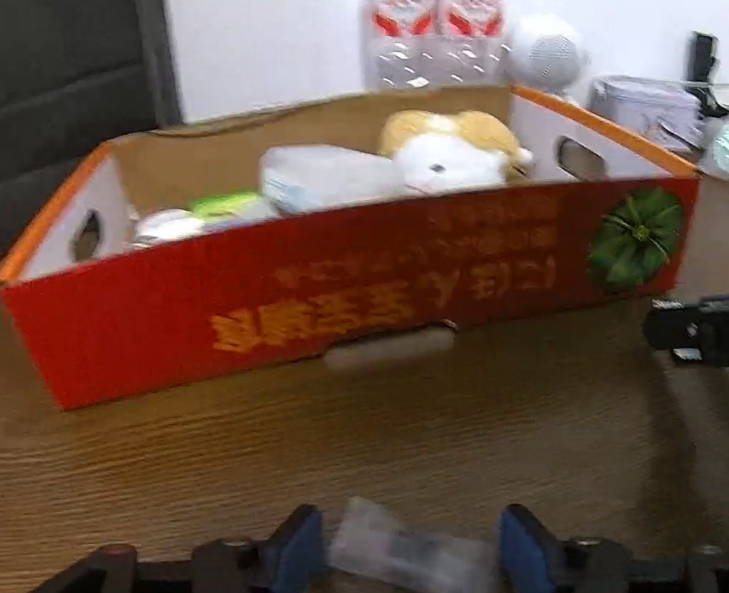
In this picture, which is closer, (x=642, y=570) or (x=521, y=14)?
(x=642, y=570)

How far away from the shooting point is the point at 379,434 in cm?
19.7

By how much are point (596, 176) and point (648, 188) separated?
0.107 m

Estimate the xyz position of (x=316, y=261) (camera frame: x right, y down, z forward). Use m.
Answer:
(-0.019, -0.014, 0.210)

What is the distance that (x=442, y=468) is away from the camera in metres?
0.181

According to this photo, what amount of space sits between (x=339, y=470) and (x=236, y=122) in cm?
28.9

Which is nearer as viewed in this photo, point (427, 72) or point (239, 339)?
point (239, 339)

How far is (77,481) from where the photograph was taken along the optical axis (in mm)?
187

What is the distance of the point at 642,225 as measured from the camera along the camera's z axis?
231 millimetres

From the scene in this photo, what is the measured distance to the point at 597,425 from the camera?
19.0cm

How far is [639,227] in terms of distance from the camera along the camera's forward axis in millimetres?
231

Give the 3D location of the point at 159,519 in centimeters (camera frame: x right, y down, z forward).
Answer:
(-7.3, 7.5, 17.0)

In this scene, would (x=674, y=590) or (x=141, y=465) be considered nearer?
(x=674, y=590)

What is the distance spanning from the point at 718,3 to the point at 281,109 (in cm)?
53.8

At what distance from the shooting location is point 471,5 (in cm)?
43.2

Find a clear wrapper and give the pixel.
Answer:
(417, 561)

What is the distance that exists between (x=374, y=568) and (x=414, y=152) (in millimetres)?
254

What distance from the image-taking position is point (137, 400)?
0.224 metres
